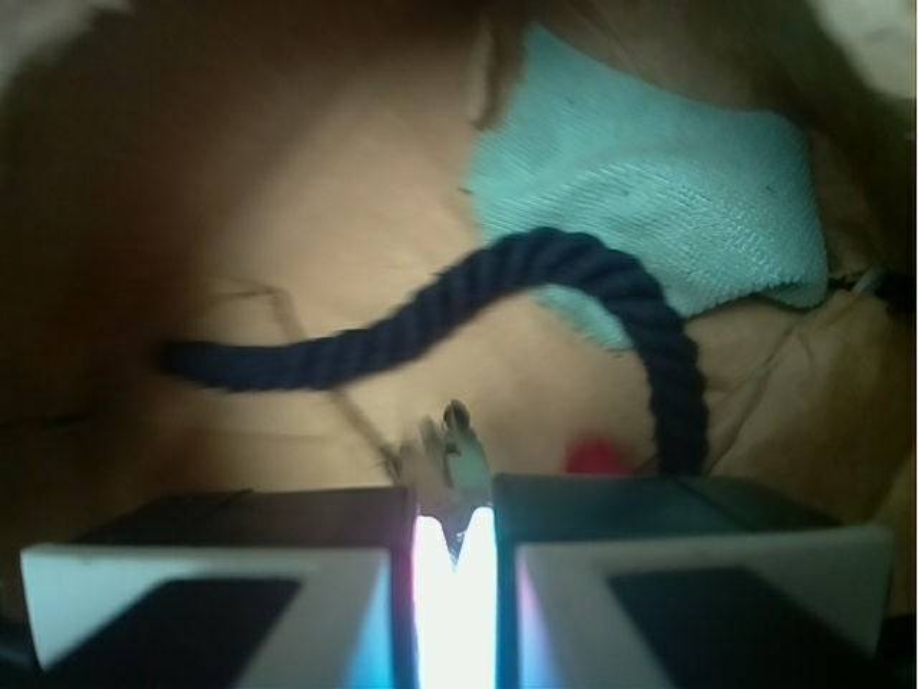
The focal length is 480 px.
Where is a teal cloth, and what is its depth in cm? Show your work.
Location: (686, 185)
Endpoints: (499, 130), (826, 251)
Size in the image = sqrt((826 - 499)^2 + (251 - 130)^2) = 349 px
True size: about 10.2 cm
Distance from the camera = focal length * true size / size in the image = 480 * 10.2 / 349 = 14.0 cm
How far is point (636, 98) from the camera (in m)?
0.148
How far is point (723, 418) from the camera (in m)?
0.149
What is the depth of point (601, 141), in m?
0.151
